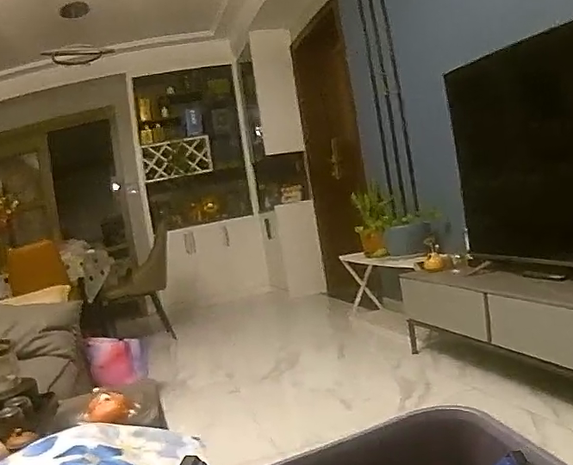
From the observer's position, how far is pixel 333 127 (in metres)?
4.10

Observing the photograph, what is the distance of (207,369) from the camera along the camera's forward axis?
110.52 inches

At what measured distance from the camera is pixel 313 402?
6.703ft

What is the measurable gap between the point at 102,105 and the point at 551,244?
4.42 m

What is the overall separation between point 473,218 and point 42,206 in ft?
13.61

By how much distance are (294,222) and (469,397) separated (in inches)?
119.62

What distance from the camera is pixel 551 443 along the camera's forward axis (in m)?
1.29

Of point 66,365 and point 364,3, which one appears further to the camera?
point 364,3

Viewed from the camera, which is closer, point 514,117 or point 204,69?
point 514,117

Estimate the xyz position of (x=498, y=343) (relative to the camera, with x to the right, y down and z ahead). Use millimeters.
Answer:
(744, 375, 1739)

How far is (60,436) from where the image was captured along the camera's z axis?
525mm

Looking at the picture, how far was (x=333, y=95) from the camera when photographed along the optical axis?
4.00 metres

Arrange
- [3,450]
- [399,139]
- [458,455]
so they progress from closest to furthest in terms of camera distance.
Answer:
[458,455], [3,450], [399,139]

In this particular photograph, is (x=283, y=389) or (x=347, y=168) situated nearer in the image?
(x=283, y=389)

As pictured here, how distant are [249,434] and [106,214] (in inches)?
144.58

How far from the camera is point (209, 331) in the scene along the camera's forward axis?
12.481 feet

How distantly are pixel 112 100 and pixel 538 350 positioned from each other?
15.066 ft

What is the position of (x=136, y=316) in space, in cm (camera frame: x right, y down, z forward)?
(-119.7, 62.8, 408.5)

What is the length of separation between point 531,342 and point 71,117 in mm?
4647

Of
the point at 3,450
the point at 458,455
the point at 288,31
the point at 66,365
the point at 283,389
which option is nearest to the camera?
the point at 458,455

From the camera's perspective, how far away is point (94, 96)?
16.151ft

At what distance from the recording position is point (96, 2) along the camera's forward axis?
3692 mm

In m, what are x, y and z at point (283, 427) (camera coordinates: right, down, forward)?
(-0.018, 0.709, 1.858)
